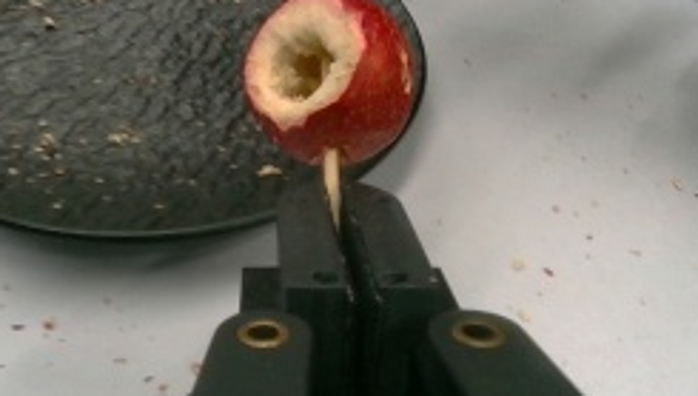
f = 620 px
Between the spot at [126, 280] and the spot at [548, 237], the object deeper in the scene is the spot at [548, 237].
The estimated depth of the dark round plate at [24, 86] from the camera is 21.6 cm.
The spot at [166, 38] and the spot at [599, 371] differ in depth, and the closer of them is the spot at [599, 371].
